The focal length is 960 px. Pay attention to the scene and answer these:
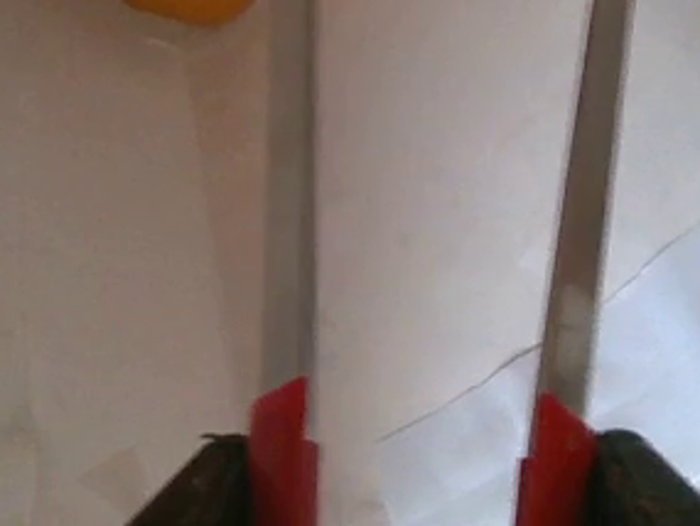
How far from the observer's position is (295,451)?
9.1 cm

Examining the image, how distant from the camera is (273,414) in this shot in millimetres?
93

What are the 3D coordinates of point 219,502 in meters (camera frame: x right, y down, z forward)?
(-0.011, 0.019, 0.081)

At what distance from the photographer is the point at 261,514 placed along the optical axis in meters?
0.089

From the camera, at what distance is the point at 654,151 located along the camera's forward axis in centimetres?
20.6

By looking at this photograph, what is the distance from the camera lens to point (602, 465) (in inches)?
3.41

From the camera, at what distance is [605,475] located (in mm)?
85

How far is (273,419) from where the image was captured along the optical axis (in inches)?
3.63

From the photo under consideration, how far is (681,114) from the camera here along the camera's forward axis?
203 mm

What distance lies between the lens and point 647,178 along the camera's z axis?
8.18 inches
